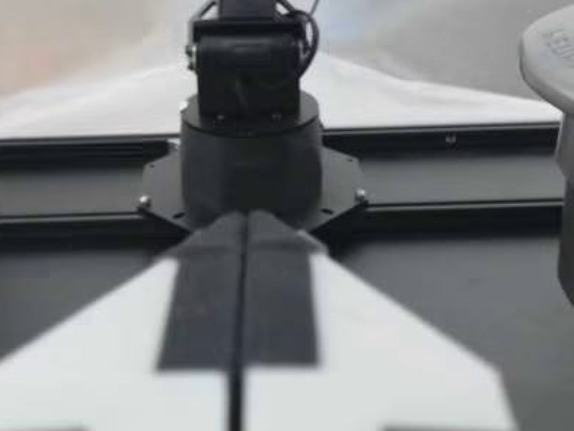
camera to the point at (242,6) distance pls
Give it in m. 0.718 meters.
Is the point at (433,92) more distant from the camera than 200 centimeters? No.
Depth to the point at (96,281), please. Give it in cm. 74.3 centimeters.
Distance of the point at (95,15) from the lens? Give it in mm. 1011 millimeters.
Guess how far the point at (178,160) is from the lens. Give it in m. 0.892 meters.
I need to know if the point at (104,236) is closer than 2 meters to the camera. Yes.
